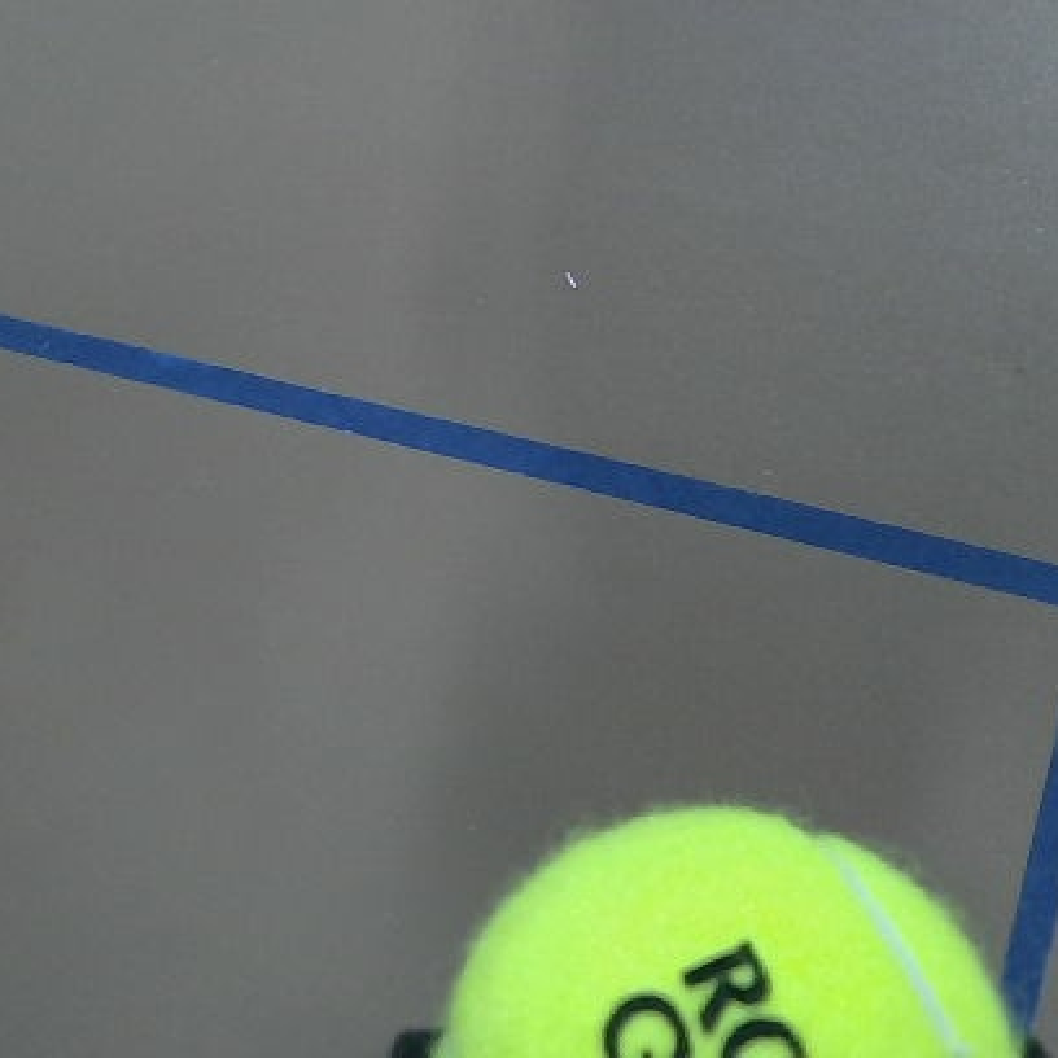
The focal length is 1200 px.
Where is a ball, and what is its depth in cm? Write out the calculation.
Location: (691, 929)
Opposite edges: (481, 932), (963, 932)
Span in pixels = 963 - 481 = 482 px
True span ≈ 4.7 cm
Distance = focal length · true span / span in pixels = 1200 · 4.7 / 482 = 11.7 cm
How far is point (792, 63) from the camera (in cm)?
32.9
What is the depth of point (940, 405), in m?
0.315
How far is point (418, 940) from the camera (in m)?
0.327
